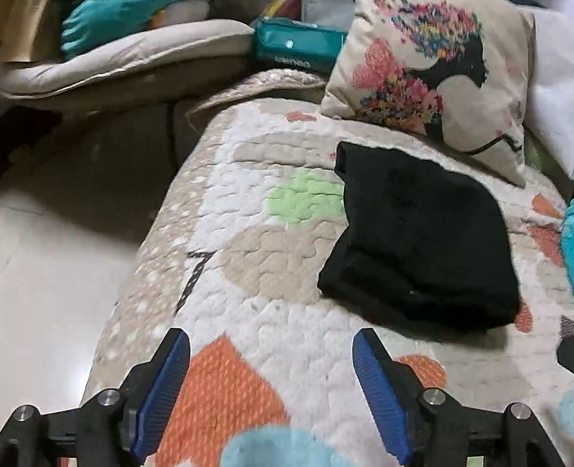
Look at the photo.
Tell me the distance from the camera to the folded black pants at (422, 244). Report lengths in mm. Roughly is fine. Answer: 234
Tell me the distance from the camera to pixel (372, 214). Report lengths in mm. Roughly is fine. Answer: 231
Tell me the distance from the camera to pixel (313, 144). Report lengths in mm. Roughly is fine. Answer: 396
Tell me the distance from the camera to pixel (390, 116). Report lengths in mm. Roughly is fine. Answer: 445
Tell me the distance from the camera to pixel (124, 355). Report lengths in mm. Roughly is fine. Answer: 212
